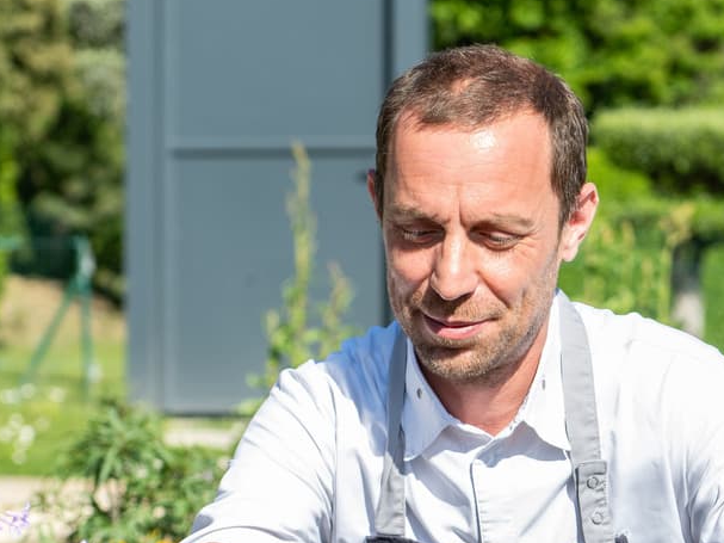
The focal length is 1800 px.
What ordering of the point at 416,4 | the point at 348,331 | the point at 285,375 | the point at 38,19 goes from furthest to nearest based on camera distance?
the point at 38,19, the point at 416,4, the point at 348,331, the point at 285,375

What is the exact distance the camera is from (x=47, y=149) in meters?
31.6

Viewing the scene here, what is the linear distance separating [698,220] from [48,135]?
45.6 feet

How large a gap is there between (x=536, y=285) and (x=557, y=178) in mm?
137

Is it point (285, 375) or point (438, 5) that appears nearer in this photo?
point (285, 375)

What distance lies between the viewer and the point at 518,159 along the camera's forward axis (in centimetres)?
217

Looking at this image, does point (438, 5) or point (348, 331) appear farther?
point (438, 5)

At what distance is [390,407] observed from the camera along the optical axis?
2.36m

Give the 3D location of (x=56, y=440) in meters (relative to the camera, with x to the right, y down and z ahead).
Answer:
(-1.74, 0.97, 10.31)

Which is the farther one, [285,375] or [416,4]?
[416,4]

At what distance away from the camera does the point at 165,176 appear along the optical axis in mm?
11174

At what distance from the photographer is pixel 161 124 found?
11169mm

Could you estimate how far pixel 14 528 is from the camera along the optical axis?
81.9 inches

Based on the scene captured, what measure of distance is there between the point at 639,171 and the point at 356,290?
13.7 meters

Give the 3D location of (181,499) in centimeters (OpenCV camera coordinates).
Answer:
(-40, 51, 399)

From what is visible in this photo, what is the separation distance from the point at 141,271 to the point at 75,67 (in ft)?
47.4

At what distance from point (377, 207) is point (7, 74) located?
73.8ft

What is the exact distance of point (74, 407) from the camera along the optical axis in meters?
12.8

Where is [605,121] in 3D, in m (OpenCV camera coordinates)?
(3.21, -1.98, 23.82)

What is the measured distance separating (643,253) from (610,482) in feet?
19.0

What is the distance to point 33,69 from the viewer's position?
2461cm

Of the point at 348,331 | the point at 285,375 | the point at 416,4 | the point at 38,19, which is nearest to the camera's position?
the point at 285,375

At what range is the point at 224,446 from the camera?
508cm
